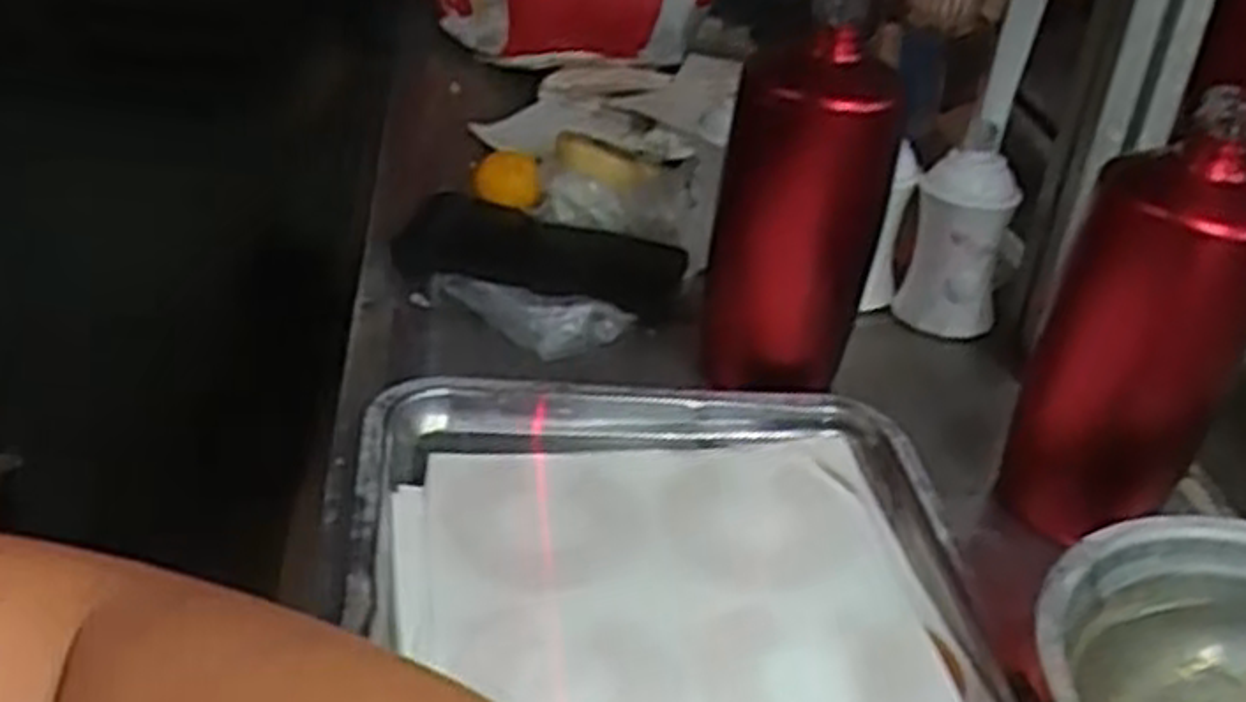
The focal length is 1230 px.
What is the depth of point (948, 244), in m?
0.70
